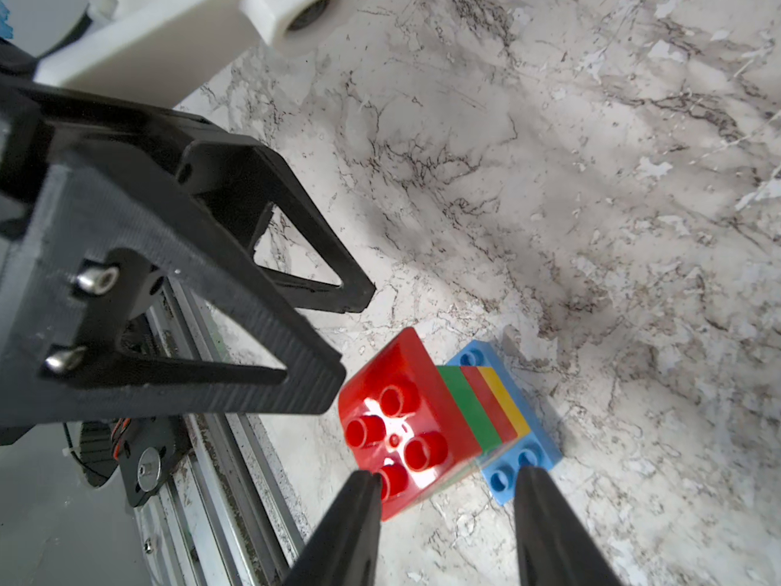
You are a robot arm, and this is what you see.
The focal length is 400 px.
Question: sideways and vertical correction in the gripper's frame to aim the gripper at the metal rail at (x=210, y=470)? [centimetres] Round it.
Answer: left: 17 centimeters, down: 17 centimeters

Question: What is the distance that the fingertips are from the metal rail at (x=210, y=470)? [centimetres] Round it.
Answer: ~28 centimeters

